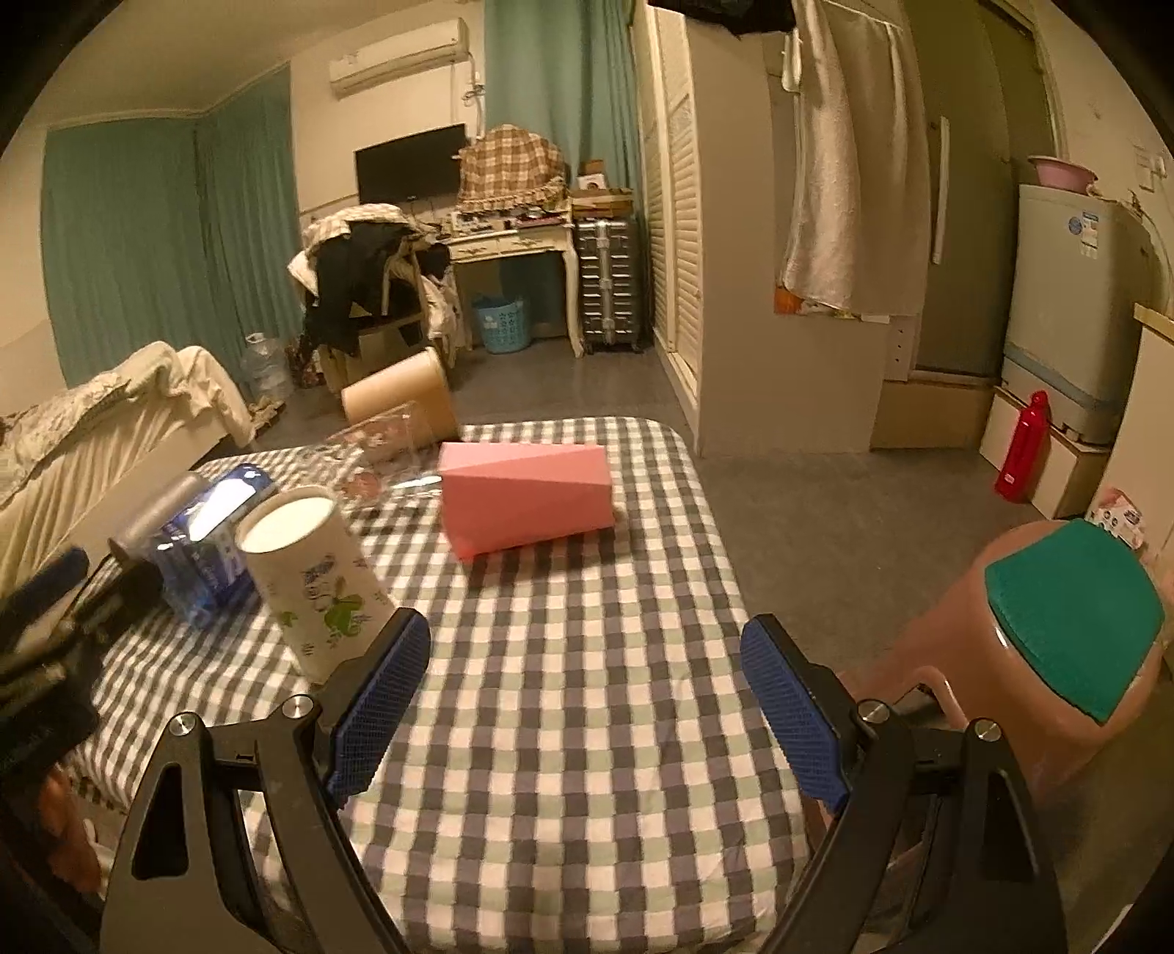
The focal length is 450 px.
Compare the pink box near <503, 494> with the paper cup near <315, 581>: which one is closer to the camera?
The paper cup

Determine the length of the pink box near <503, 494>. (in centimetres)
9.4 centimetres

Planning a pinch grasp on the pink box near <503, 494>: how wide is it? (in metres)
0.057 metres

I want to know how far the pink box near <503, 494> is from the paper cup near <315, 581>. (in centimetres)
11.1 centimetres

